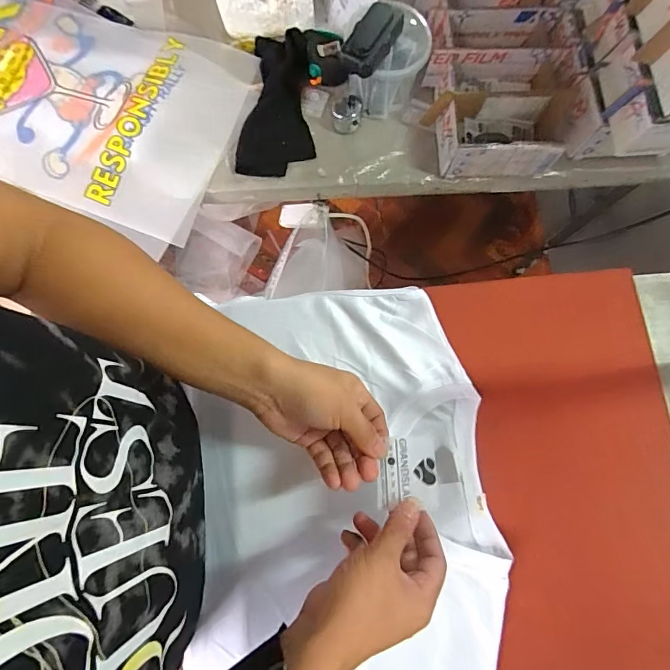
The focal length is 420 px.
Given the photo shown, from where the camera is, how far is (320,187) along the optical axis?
2.091 feet

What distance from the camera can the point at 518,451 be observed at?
0.434 m

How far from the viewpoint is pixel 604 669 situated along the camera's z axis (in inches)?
15.00

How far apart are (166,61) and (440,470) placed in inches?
27.49

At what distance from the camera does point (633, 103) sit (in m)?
0.529

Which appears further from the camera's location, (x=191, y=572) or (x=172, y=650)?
(x=191, y=572)

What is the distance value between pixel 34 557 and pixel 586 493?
0.456 metres

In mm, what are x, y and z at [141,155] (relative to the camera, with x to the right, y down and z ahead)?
(-281, -261, 609)

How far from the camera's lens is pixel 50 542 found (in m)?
0.211

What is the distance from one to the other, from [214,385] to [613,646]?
1.398 ft

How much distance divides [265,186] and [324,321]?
0.972 feet

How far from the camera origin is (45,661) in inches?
7.09

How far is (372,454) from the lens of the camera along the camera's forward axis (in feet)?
1.191

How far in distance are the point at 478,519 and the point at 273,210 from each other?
1253mm

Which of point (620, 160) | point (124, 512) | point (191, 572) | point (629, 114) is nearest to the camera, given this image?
point (124, 512)

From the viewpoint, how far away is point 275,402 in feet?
1.129

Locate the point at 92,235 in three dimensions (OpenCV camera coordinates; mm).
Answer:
(-181, -75, 315)

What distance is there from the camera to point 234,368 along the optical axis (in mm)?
337

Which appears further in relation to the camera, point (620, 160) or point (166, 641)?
point (620, 160)

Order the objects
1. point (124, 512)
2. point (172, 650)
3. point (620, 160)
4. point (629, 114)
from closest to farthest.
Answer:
point (124, 512), point (172, 650), point (629, 114), point (620, 160)

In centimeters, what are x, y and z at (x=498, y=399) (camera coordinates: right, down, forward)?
(17.4, 6.8, 44.6)

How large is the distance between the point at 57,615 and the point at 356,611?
18.0 centimetres

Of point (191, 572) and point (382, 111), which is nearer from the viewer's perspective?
point (191, 572)
